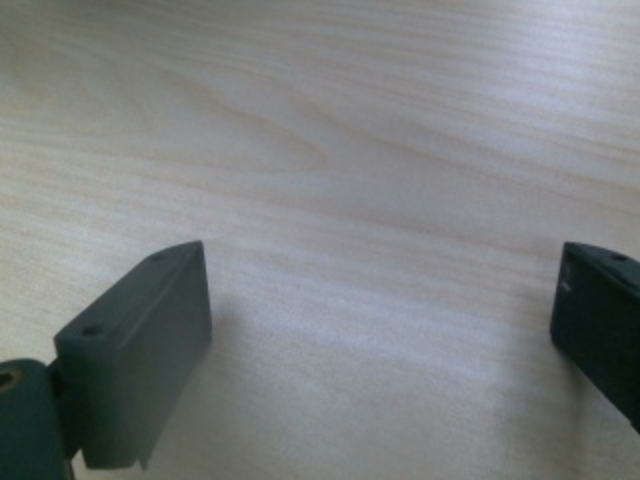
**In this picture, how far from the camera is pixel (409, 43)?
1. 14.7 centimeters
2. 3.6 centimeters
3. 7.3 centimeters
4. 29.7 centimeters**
1

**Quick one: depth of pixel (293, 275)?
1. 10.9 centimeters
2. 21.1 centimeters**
1

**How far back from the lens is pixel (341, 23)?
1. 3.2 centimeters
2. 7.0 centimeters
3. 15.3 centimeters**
3

